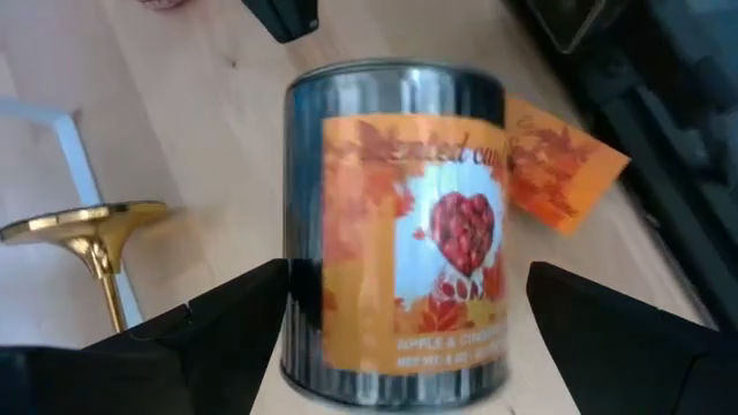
Input: Need the farther of the surface at <542, 231> and the surface at <337, 382> from the camera.
Output: surface at <542, 231>
Input: How far does the surface at <354, 364> lie from the point of view of this shot (inches)? A rough figure will do.
Output: 4
Input: How far would I have to move to get from the surface at <473, 83> to the surface at <354, 364> in a straight line (inches)? A rough figure will do.
Output: 3
Input: Where along the depth axis is the surface at <473, 83>, counting from the camera (inches)? A rough figure will do.
Output: 4
